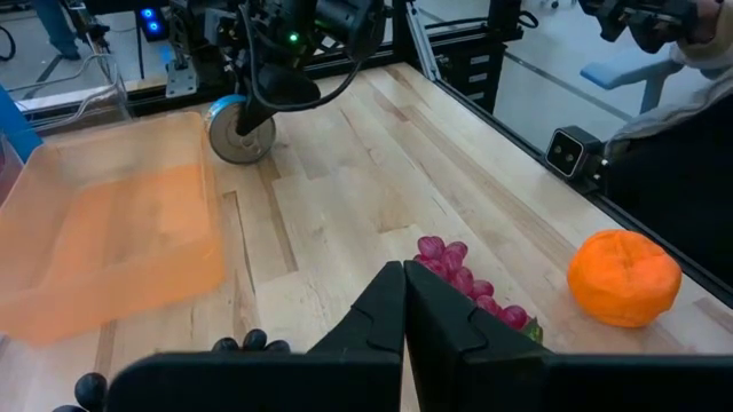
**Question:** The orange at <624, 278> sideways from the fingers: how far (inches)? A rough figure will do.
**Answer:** 7 right

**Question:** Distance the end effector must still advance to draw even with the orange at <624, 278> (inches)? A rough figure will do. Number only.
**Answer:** 5

